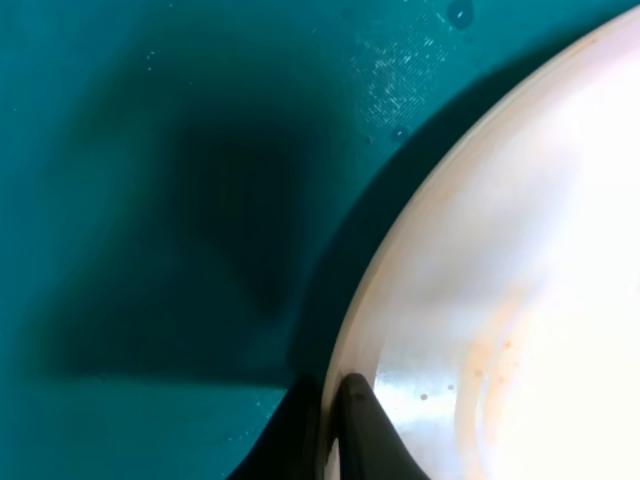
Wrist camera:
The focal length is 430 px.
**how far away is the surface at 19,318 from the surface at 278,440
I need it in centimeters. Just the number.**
6.9

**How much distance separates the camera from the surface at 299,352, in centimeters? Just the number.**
10.0

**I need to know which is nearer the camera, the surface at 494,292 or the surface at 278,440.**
surface at 278,440

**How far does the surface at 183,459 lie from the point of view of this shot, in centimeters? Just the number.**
10.7

